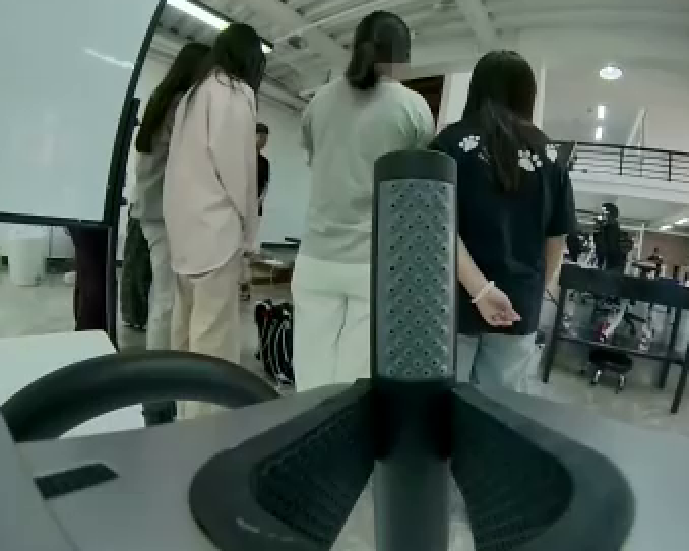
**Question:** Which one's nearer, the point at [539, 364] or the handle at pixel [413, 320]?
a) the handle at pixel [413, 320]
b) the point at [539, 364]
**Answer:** a)

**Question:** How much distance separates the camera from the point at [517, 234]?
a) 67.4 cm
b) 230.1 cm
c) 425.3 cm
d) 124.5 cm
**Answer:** a)

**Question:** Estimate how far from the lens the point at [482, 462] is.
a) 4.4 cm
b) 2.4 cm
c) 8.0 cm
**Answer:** c)

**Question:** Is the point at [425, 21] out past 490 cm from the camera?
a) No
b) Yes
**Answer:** a)

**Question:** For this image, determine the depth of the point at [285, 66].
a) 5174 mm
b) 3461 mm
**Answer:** b)

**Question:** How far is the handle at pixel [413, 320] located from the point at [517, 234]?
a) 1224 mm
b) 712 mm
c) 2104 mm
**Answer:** b)

